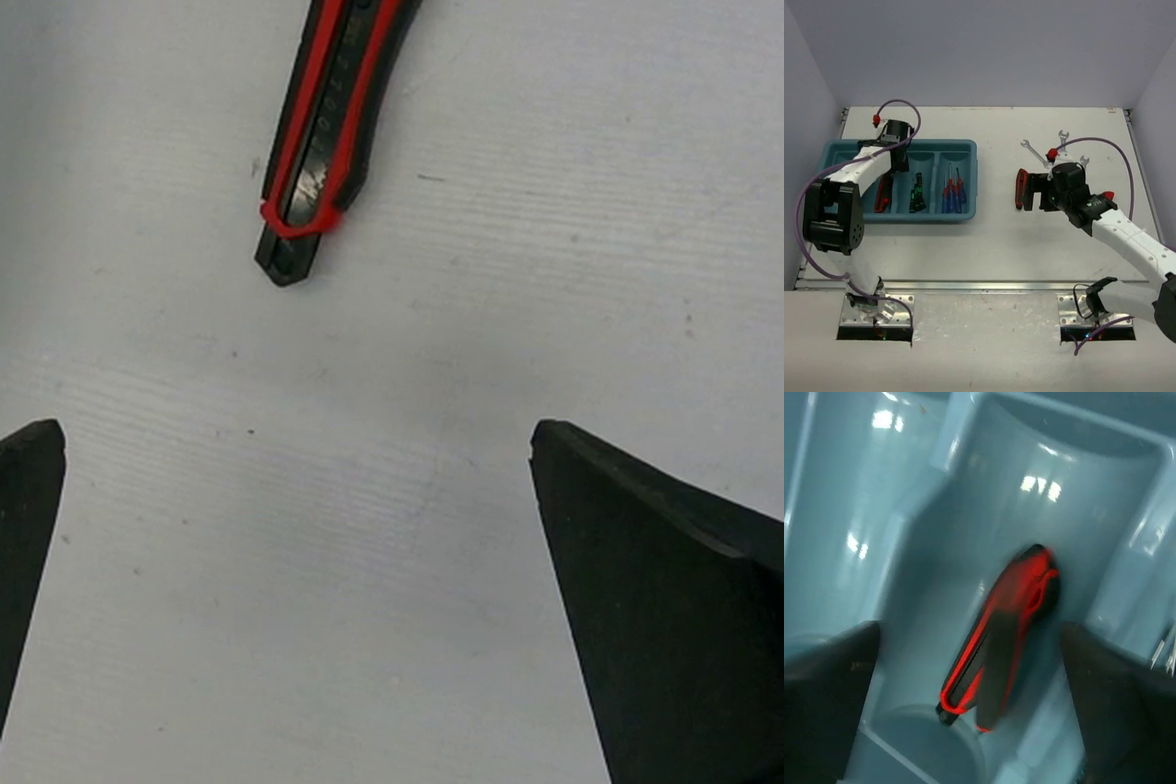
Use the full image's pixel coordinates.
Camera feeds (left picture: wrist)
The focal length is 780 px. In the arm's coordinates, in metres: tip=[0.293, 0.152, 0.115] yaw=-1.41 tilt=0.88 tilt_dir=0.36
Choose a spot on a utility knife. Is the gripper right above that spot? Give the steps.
Utility knife: pixel (364, 48)
Where the gripper would land: (381, 390)
Error right in the picture ≈ -0.003 m
Error up in the picture ≈ 0.114 m
Picture right, in the arm's axes = (cos(yaw), sin(yaw)) = (cos(-1.41), sin(-1.41)) = (0.160, -0.987)
Picture up, in the arm's axes = (-sin(yaw), cos(yaw)) = (0.987, 0.160)
Move = error right × picture right + error up × picture up = -0.003 × (0.160, -0.987) + 0.114 × (0.987, 0.160) = (0.112, 0.021) m
New position = tip + move = (0.293, 0.152) + (0.112, 0.021) = (0.405, 0.173) m
Length of the move = √(0.112² + 0.021²) = 0.114 m
Lined up (within 0.02 m)? 0.114 ≥ 0.02, so no
